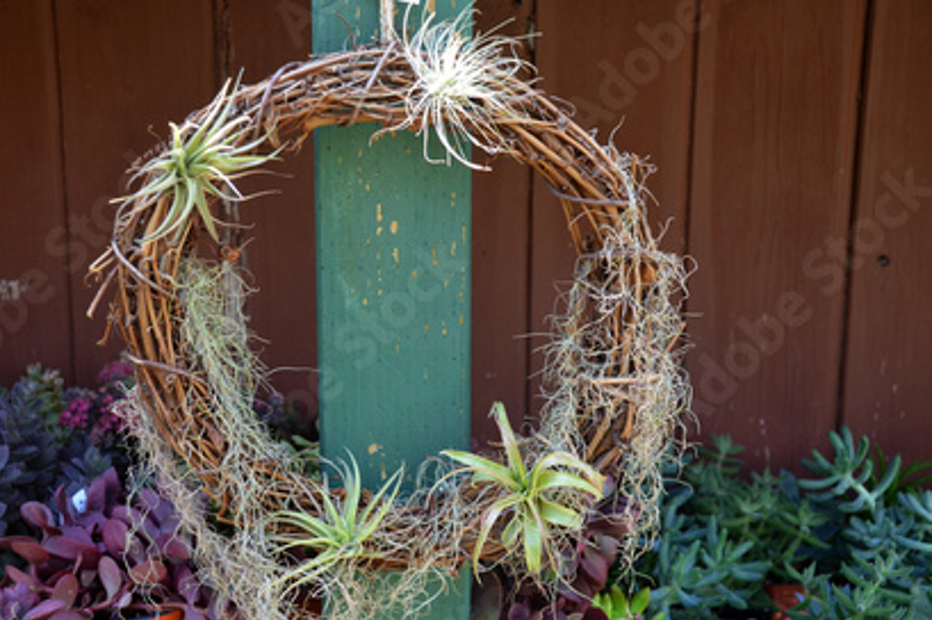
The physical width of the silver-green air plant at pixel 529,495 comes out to 10 centimeters.
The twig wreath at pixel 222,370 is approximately 42 centimeters in width.
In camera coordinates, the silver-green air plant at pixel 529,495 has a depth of 92 centimeters.
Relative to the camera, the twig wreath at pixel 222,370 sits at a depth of 97 centimeters.
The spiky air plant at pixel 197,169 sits 89 centimeters from the camera.
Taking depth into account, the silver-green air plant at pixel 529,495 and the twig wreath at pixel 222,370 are 24 centimeters apart.
